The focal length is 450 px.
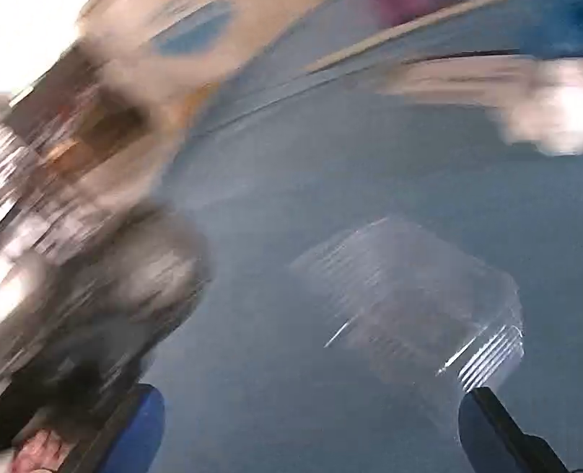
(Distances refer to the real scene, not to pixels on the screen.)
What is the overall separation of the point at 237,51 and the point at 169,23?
0.842ft

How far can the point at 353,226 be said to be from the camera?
0.777 ft

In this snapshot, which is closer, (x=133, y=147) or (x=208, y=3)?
(x=208, y=3)

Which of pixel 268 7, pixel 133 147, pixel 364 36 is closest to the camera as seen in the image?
pixel 364 36

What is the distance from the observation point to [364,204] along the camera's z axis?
243mm

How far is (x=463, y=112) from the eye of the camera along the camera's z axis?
9.77 inches

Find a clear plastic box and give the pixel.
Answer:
(415, 307)

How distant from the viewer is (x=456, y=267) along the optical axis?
0.18 m

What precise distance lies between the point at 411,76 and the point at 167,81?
1437 millimetres

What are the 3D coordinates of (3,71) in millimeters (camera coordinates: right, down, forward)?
(-2936, -1727, 3617)

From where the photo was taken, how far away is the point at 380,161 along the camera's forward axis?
0.851 feet

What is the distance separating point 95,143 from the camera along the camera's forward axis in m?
3.13

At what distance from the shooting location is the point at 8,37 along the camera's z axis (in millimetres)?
3032

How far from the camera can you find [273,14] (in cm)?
106.2

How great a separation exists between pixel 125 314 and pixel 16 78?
4653 mm

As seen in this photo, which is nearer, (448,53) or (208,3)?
(448,53)

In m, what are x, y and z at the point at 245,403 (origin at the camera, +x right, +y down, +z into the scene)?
(-0.022, 0.079, 0.200)

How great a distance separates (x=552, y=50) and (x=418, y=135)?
0.10m
